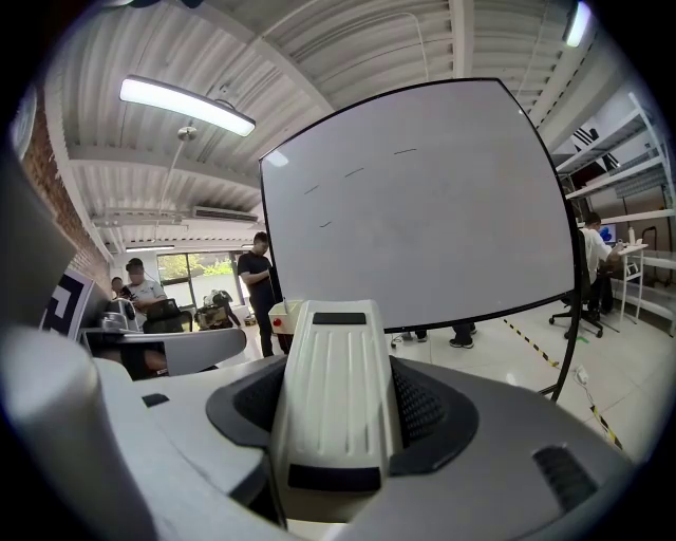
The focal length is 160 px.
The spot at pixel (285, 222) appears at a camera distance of 647 millimeters.
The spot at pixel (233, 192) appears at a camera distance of 2557 millimeters.
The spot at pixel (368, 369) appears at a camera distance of 73 millimeters.
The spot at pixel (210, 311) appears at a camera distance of 2443 millimeters.
